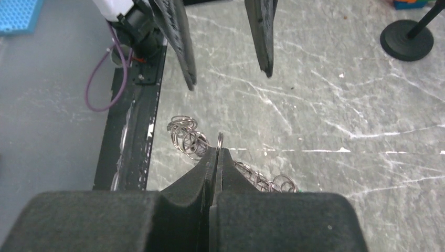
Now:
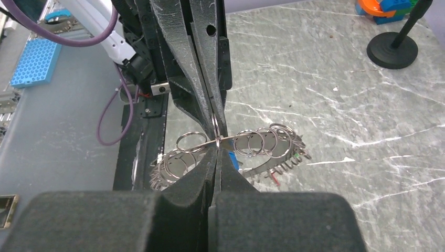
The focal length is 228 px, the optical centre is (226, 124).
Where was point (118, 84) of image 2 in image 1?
[110, 44]
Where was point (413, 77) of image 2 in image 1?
[422, 72]
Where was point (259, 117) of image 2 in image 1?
[259, 96]
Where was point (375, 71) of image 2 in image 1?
[386, 61]
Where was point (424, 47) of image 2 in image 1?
[440, 41]
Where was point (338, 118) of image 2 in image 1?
[340, 106]
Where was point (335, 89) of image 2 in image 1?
[341, 75]
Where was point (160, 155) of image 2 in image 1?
[151, 126]
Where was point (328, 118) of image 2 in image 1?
[329, 105]
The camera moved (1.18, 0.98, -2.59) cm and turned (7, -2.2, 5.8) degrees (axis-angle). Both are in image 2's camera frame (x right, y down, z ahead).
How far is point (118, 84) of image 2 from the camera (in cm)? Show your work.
Match in image 1: (110, 44)
Lens distortion: small
Without the rotation = (110, 44) rotated by (-7, 2.2, -5.8) degrees = (118, 86)
Parallax in y = 86 - 84 = 2 px, too small to triangulate
Depth ≈ 67.7 cm
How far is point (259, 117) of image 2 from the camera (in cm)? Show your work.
Match in image 1: (259, 96)
Lens distortion: small
Without the rotation = (259, 96) rotated by (-7, 2.2, -5.8) degrees = (266, 120)
Parallax in x = 266 - 259 = 7 px, too small to triangulate
Depth ≈ 56.1 cm
